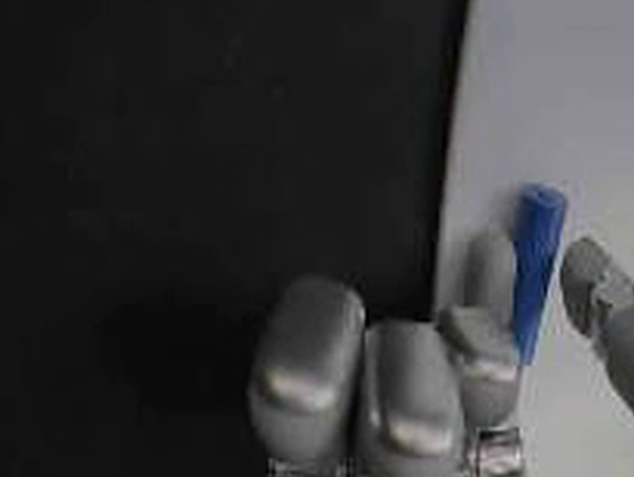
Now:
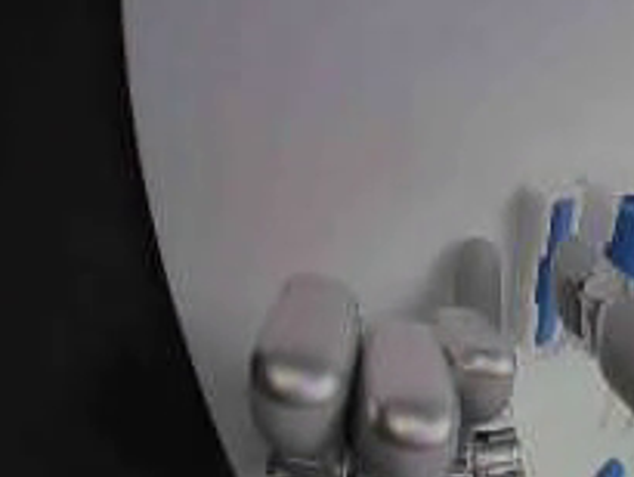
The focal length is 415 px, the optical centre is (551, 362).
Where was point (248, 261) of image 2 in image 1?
[502, 178]
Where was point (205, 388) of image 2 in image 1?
[434, 268]
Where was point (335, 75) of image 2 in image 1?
[595, 66]
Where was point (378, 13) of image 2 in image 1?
[630, 32]
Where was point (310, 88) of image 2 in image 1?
[578, 68]
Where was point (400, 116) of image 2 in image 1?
[626, 112]
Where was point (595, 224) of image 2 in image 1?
out of view
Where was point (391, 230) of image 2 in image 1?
[598, 196]
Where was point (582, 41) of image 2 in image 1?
out of view
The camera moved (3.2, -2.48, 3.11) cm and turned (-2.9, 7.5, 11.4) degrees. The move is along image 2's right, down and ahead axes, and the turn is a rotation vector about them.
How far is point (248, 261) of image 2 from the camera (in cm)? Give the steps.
Same point in image 1: (502, 178)
Lens distortion: too large to triangulate
Depth by eye: about 8.0 cm
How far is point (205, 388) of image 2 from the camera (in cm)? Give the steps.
Same point in image 1: (434, 268)
Lens distortion: too large to triangulate
Depth by eye: about 8.2 cm
